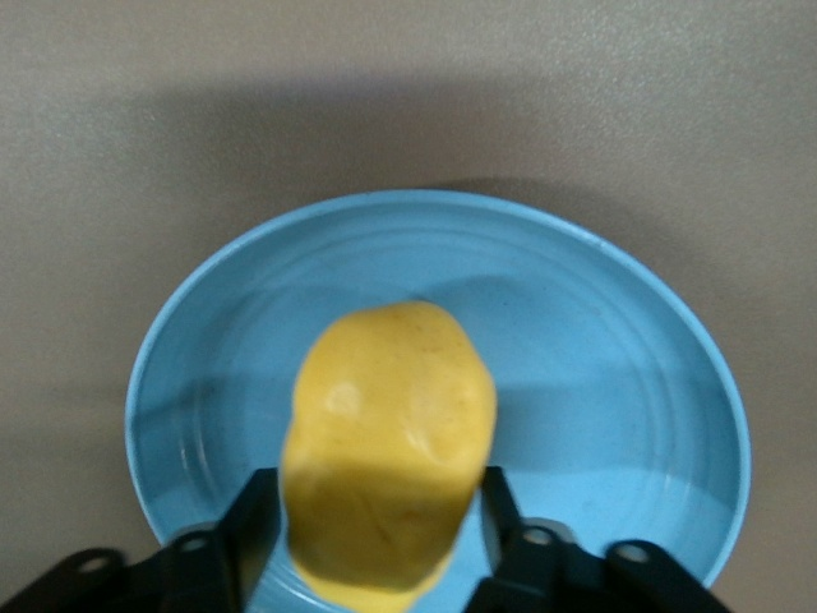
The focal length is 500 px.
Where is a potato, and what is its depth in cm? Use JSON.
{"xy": [387, 441], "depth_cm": 11.9}
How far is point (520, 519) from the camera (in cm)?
12.2
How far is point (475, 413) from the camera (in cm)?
12.3
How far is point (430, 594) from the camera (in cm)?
19.7
